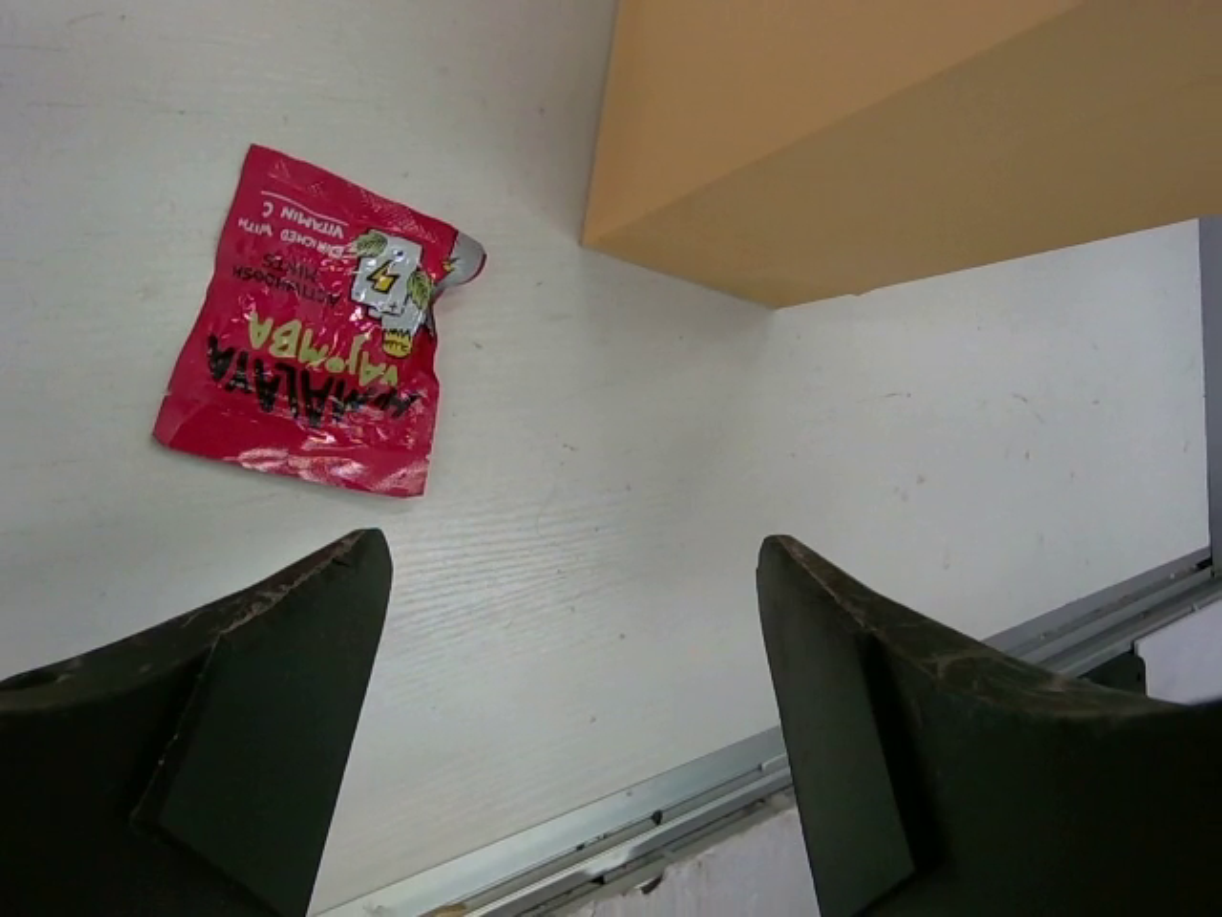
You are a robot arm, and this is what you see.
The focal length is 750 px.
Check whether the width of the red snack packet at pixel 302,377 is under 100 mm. yes
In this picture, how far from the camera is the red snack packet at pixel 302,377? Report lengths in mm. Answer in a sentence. Its depth is about 256 mm.
